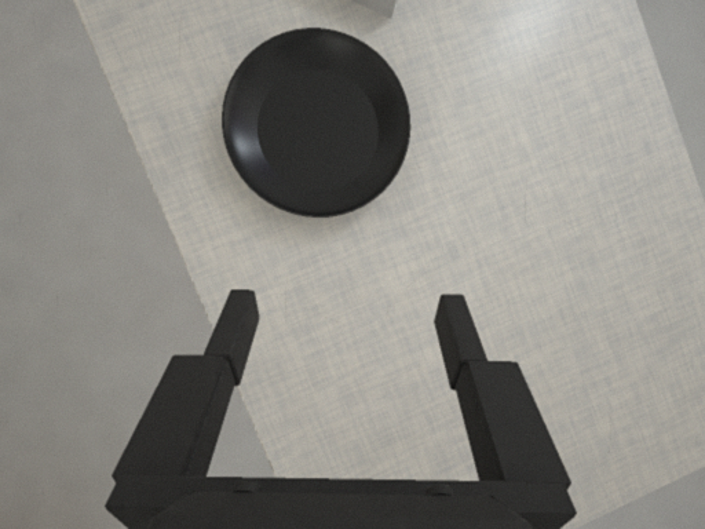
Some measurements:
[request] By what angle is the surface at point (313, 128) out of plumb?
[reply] 90°.
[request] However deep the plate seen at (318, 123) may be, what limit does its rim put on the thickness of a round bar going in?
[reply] 6.5 inches.
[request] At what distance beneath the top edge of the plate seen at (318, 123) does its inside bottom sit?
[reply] 0.7 inches.
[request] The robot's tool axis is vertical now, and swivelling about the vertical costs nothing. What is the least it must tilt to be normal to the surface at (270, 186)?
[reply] 32°.
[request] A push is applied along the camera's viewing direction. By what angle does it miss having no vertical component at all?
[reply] 85°.
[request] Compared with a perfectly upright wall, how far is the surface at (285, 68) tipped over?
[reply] 62°.
